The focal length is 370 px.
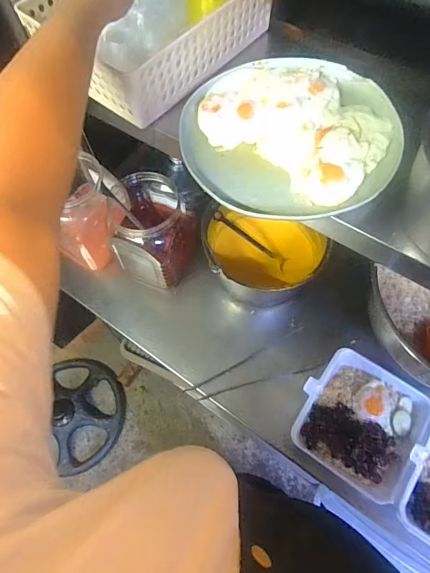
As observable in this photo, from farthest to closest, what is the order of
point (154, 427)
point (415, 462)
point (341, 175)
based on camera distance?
point (154, 427) → point (415, 462) → point (341, 175)

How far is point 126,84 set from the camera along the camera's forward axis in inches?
16.66

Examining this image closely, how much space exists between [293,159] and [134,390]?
1199 millimetres

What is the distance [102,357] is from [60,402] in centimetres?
21.6

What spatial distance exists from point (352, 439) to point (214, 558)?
0.398m

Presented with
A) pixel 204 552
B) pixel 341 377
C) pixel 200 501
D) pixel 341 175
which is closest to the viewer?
pixel 204 552

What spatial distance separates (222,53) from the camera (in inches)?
20.06

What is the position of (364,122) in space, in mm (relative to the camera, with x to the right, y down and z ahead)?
(185, -203, 461)

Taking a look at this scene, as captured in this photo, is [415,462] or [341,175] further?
[415,462]

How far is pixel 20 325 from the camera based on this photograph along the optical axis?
211mm

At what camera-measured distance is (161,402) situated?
1.415m

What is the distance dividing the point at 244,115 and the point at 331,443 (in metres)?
0.481

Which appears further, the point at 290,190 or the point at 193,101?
the point at 193,101

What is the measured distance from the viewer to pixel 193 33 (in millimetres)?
444

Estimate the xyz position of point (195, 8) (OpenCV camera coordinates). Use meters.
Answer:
(-0.025, -0.364, 0.487)

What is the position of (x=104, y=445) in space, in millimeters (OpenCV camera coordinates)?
(-396, 567, 1329)

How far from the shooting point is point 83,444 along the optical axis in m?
1.319

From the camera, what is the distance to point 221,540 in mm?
243

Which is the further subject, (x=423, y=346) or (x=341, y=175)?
(x=423, y=346)

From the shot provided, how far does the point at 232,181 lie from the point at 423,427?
0.487 metres

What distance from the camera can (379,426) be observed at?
1.878ft

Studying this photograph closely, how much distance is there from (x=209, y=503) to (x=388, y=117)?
46.5cm

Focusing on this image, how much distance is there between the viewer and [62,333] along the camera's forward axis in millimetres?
1332
